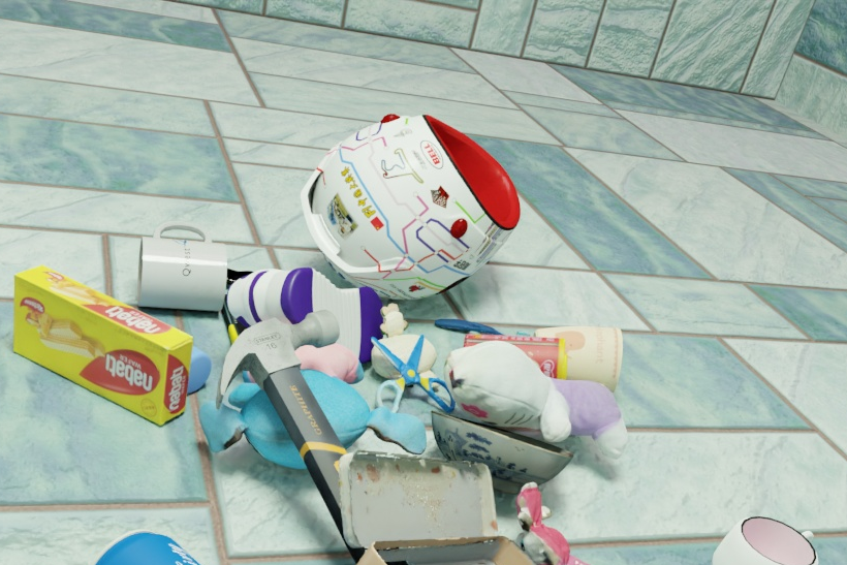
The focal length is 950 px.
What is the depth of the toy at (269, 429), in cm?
95.6
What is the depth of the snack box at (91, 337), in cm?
96.6
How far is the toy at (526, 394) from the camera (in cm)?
102.0
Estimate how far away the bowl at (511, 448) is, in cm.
95.6
